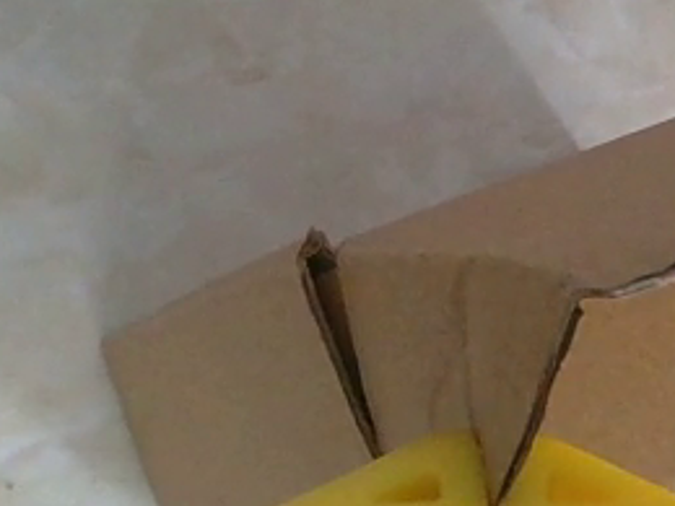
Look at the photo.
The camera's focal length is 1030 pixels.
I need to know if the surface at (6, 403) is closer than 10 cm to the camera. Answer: no
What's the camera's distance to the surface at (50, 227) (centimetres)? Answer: 26
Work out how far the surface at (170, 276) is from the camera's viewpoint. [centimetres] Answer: 27
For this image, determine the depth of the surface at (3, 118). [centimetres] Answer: 25
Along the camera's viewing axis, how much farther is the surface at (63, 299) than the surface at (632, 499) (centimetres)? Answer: 18
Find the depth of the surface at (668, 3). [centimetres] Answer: 33
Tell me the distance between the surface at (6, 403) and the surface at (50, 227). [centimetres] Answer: 4
